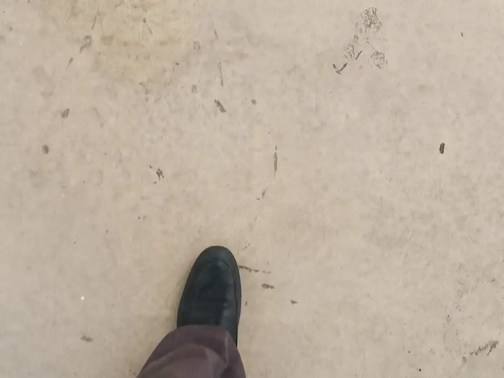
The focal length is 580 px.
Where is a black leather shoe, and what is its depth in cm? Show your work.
Pixel: (212, 292)
Endpoints: (208, 324), (218, 247)
Apparent size = sqrt((218 - 208)**2 + (324 - 247)**2) = 78 px
Real size ~ 13.0 cm
Distance from the camera = focal length * real size / apparent size = 580 * 13.0 / 78 = 96.7 cm
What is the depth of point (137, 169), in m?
0.965
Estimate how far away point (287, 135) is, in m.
0.970
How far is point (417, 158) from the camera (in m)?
0.971
